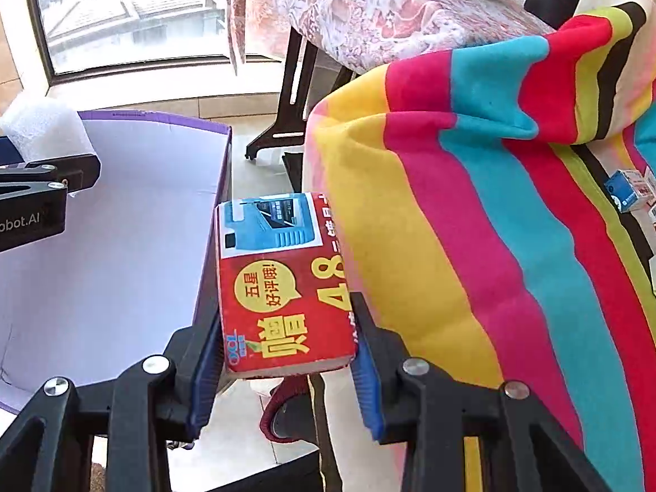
How long is the red box from one end to the other (cm)?
Answer:
5.9
Which is the more distant of the striped multicolour cloth and the red box?
Answer:
striped multicolour cloth
width of the red box (cm)?
Answer:
3.9
In the actual world, the red box near (286,315) is how far from the striped multicolour cloth near (461,168) (cm)?
Answer:
14.6
